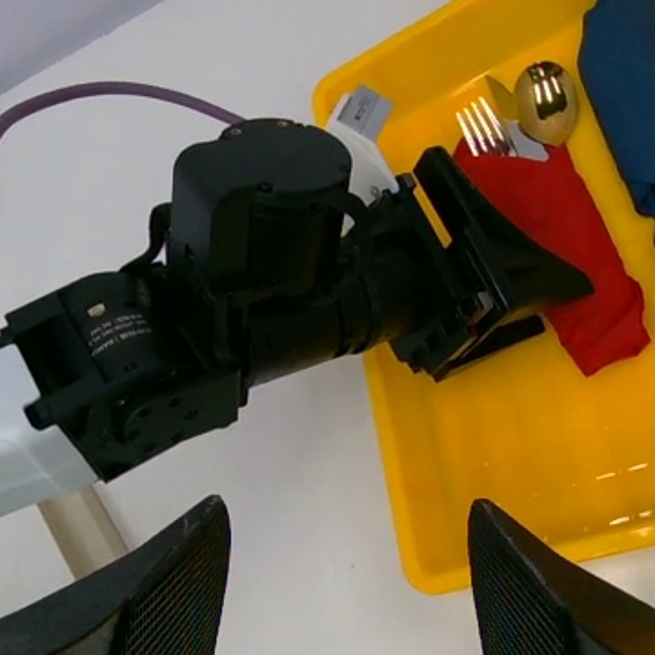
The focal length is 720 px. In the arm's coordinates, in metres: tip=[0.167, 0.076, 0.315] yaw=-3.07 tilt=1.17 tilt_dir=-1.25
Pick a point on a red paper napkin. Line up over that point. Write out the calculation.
Red paper napkin: at (543, 197)
Spot straight below the gripper: (620, 570)
Error right in the image ~ -0.026 m
Error up in the image ~ 0.229 m
Image right, in the arm's axes = (cos(yaw), sin(yaw)) = (cos(-3.07), sin(-3.07)) = (-0.997, -0.072)
Image up, in the arm's axes = (-sin(yaw), cos(yaw)) = (0.072, -0.997)
Move = error right * image right + error up * image up = -0.026 * (-0.997, -0.072) + 0.229 * (0.072, -0.997) = (0.042, -0.226) m
Goal = tip + move = (0.167, 0.076) + (0.042, -0.226) = (0.209, -0.150) m
Length of the move = sqrt(0.042**2 + (-0.226)**2) = 0.230 m
Lined up already (within 0.02 m)? 0.230 >= 0.02, so no
